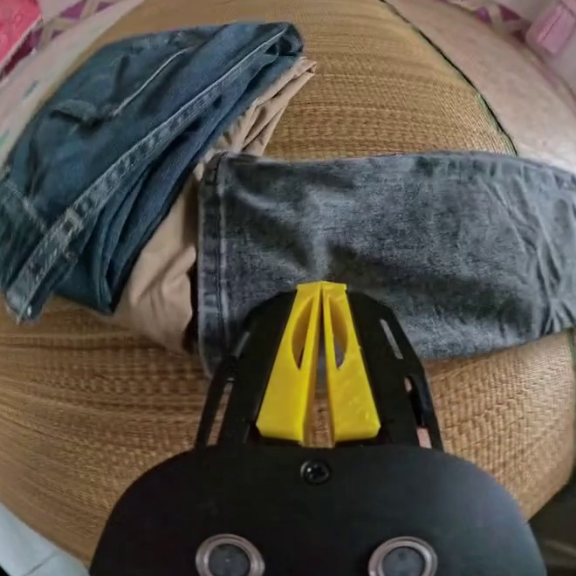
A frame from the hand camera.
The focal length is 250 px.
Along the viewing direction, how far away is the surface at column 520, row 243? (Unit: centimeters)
About 35.3 cm.
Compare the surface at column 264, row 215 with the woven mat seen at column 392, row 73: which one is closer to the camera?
The surface at column 264, row 215 is closer to the camera.
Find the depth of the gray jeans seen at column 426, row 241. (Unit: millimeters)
The depth is 350 mm.
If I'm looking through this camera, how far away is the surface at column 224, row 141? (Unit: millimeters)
The surface at column 224, row 141 sits about 360 mm away.
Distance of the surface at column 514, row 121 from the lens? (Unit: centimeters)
The depth is 48.3 cm.
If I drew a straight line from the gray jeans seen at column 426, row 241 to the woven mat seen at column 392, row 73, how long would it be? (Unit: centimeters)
It comes to 54.4 cm.
